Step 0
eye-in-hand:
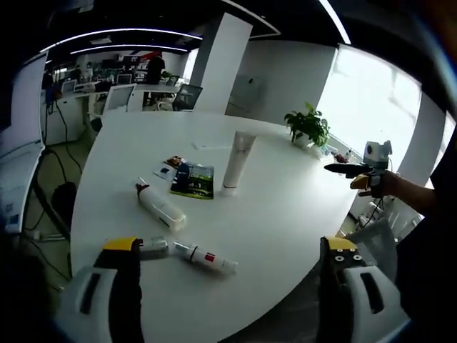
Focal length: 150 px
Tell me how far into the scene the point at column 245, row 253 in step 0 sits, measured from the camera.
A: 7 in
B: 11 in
B
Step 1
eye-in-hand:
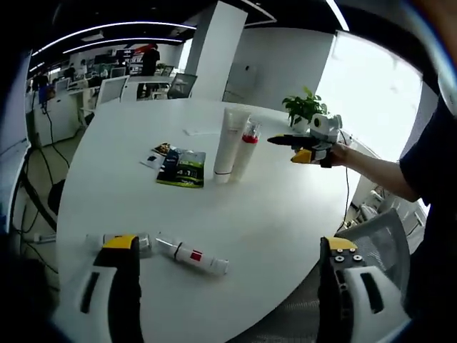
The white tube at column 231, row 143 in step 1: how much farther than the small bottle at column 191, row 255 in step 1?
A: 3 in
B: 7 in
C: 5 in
C
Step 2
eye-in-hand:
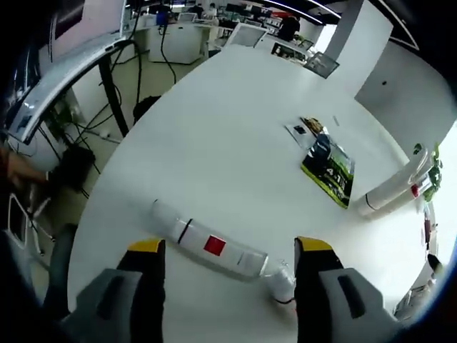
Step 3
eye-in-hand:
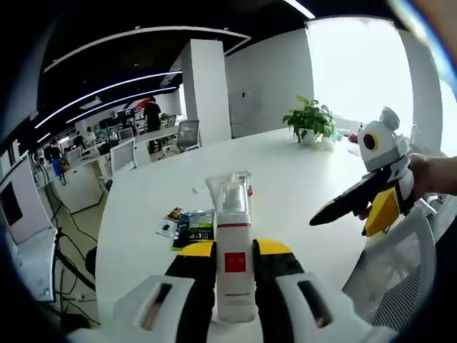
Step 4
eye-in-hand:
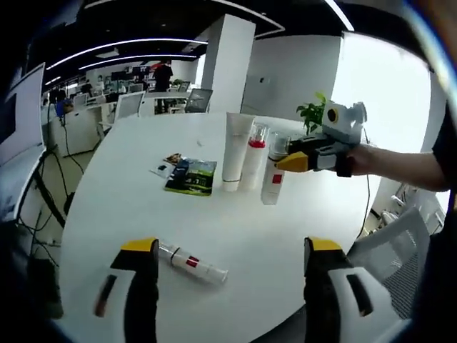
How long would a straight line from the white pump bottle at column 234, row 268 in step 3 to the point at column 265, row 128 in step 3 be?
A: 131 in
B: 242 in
A
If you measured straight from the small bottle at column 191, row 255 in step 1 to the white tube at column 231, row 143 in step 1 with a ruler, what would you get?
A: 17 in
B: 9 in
B
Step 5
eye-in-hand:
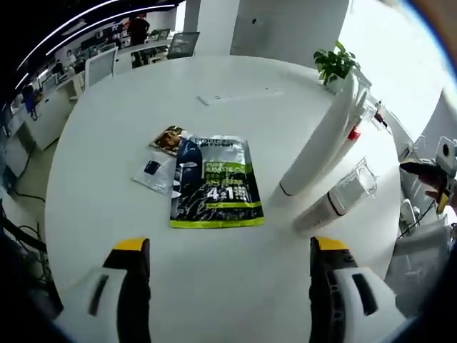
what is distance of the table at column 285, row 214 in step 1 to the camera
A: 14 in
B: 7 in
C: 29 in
A
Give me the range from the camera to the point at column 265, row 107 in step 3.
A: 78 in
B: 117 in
B
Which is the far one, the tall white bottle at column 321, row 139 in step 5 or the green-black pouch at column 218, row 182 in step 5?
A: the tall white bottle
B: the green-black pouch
B
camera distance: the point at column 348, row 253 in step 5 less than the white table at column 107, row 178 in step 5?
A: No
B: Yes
B
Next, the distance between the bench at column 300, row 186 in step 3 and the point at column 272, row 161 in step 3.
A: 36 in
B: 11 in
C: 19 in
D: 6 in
B
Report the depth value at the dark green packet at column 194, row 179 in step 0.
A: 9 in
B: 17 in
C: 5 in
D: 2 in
B
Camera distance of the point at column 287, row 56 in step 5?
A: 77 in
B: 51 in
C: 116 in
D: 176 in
A
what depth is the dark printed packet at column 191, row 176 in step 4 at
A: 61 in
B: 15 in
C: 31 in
B
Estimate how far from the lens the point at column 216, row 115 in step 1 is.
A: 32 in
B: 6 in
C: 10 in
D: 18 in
A
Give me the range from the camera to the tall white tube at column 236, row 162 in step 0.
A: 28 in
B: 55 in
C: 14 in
C
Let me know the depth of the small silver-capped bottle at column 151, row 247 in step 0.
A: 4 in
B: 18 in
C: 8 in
C
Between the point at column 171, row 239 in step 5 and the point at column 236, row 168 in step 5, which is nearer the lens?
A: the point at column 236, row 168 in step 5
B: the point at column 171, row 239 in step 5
B
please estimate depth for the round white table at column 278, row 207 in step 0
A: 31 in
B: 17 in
B
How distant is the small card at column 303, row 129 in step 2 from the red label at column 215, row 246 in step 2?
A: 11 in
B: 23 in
A
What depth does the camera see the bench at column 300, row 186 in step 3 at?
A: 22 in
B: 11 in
A
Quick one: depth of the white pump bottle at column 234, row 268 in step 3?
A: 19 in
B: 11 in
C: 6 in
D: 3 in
D
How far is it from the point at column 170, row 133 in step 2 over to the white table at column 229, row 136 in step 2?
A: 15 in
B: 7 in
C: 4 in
C
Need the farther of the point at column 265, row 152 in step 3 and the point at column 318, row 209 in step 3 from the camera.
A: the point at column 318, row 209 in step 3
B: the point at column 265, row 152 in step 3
B
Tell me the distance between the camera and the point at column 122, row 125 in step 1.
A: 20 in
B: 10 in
A
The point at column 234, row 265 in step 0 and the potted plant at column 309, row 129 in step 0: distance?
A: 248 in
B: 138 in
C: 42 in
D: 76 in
C
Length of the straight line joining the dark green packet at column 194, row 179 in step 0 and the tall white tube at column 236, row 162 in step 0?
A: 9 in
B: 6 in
B
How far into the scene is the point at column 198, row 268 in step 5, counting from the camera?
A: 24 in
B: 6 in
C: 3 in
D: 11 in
B
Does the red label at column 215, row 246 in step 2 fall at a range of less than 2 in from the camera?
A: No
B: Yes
A
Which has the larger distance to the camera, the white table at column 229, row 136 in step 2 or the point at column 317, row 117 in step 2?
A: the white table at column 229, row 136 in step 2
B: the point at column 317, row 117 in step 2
B
